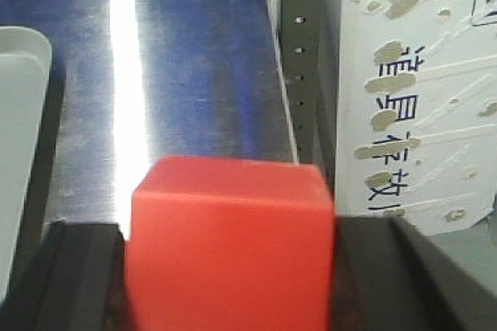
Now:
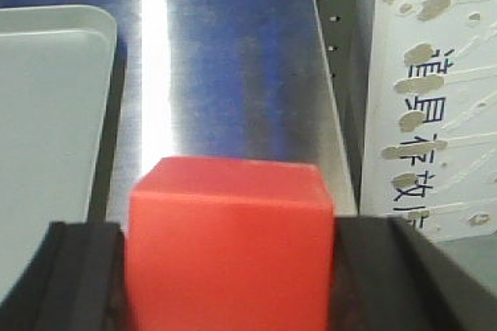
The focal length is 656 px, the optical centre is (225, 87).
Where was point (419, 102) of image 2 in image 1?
[390, 101]
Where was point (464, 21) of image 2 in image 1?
[434, 18]
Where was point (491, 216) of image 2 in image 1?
[466, 211]
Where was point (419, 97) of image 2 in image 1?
[390, 95]
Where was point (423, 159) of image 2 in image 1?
[396, 158]
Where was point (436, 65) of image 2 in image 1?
[407, 63]
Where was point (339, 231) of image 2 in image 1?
on the gripper
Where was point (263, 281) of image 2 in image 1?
moved
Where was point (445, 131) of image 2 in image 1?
[418, 129]
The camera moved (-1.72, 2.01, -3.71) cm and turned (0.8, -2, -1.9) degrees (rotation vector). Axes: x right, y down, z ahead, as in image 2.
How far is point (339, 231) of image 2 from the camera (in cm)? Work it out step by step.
Match in image 1: it moves with the camera, so can't triangulate
Estimated depth ≈ 10.4 cm
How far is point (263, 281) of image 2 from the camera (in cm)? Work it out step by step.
Match in image 1: it moved, so can't triangulate
Estimated depth ≈ 10.1 cm
